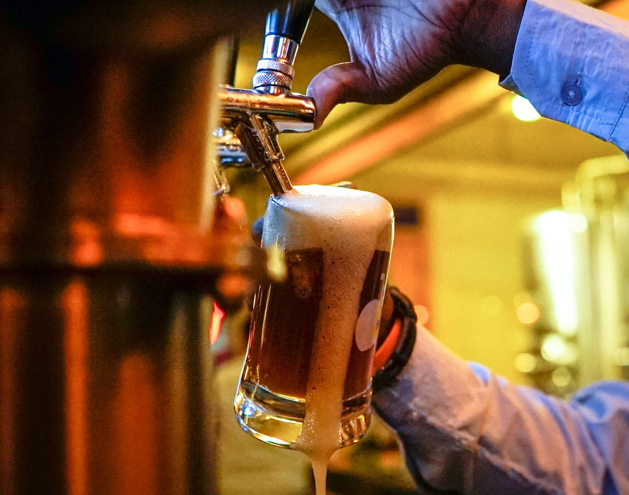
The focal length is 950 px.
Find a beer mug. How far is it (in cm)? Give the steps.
Position in the image: (318, 317)
Endpoints: (293, 446), (340, 187)
Size in pixels = sqrt((340 - 293)^2 + (446 - 187)^2) = 263 px
True size: about 16.0 cm
Distance from the camera = focal length * true size / size in pixels = 950 * 16.0 / 263 = 57.8 cm
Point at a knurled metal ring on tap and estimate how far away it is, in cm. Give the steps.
Position in the image: (272, 79)
Endpoints: (253, 78), (292, 80)
Size in pixels = sqrt((292 - 253)^2 + (80 - 78)^2) = 39 px
True size: about 2.2 cm
Distance from the camera = focal length * true size / size in pixels = 950 * 2.2 / 39 = 53.6 cm
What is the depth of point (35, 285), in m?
0.412
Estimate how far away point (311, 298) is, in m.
0.572
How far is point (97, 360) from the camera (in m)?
0.420
